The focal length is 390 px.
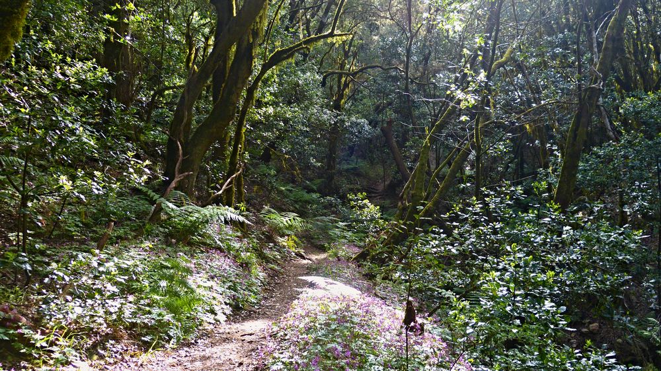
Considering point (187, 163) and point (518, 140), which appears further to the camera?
point (518, 140)

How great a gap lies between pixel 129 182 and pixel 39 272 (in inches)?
89.7

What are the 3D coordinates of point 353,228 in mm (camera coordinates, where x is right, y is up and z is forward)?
(817, -1550, 14141)

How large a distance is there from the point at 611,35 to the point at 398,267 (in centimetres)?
658

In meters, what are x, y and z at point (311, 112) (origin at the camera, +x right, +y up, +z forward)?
(-0.85, 3.31, 17.88)

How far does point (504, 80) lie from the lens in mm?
13820

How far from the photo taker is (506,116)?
10391 millimetres

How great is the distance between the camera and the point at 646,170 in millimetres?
8055

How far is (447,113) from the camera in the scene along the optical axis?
36.0 feet

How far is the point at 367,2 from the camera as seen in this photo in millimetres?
22062

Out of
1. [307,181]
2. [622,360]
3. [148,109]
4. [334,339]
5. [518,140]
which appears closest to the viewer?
[334,339]

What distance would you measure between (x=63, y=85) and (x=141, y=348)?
4239 mm

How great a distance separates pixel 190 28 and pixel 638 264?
40.5 feet

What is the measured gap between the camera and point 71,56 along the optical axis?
9.18m

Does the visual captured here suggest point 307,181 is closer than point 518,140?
No

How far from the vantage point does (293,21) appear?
19.1 meters

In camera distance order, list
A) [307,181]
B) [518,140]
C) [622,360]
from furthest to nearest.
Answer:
1. [307,181]
2. [518,140]
3. [622,360]

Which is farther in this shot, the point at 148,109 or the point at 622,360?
the point at 148,109

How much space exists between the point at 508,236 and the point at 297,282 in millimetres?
4779

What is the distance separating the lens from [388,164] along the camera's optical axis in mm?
26969

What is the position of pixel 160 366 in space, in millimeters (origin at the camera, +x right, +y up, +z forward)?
(-1785, -1895, 4141)

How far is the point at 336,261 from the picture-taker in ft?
38.9

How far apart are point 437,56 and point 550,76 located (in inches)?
343
